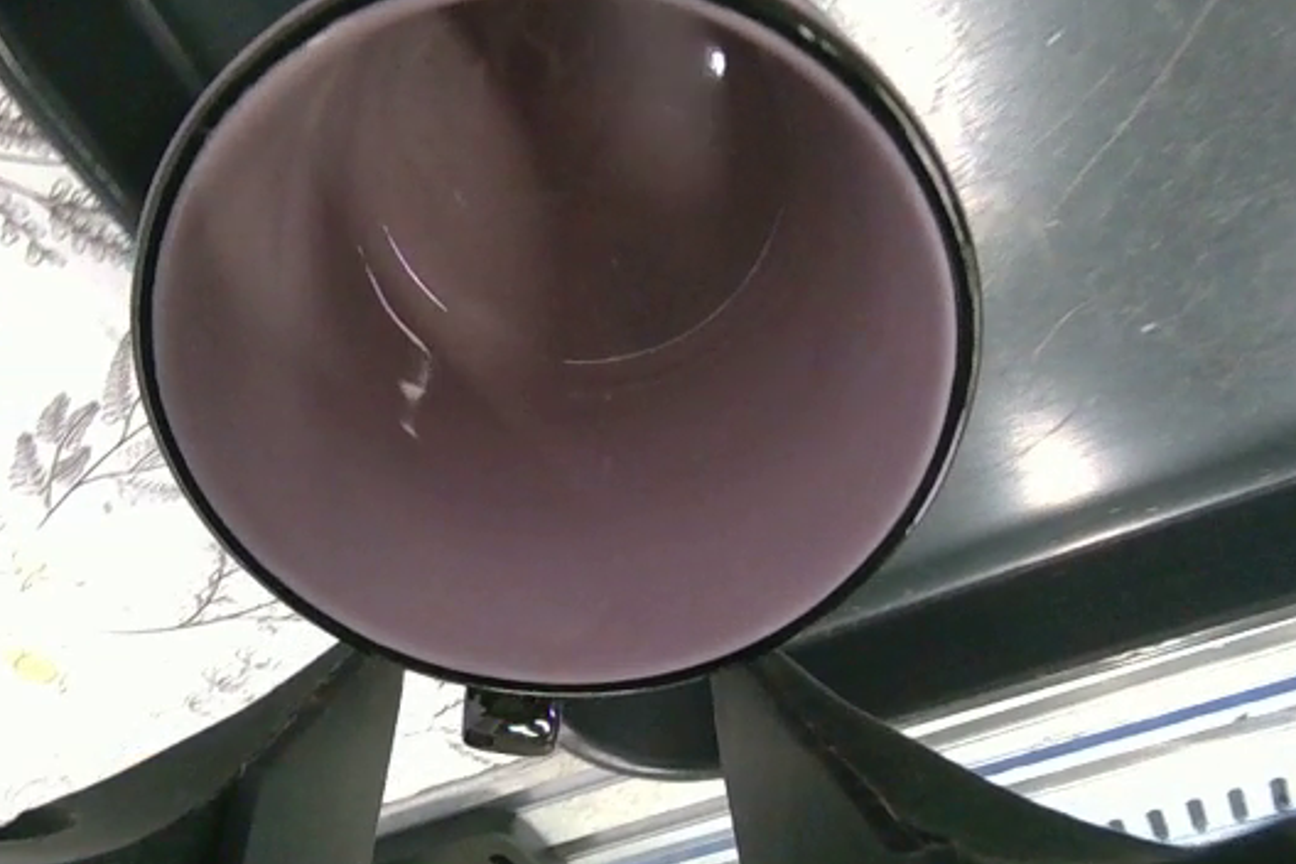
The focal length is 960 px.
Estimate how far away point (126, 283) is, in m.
0.19
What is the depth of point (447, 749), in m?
0.28
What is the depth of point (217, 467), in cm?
10.7
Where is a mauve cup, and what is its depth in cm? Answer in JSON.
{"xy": [558, 273], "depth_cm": 16.4}
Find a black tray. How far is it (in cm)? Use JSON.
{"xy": [1130, 89], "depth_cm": 15.9}
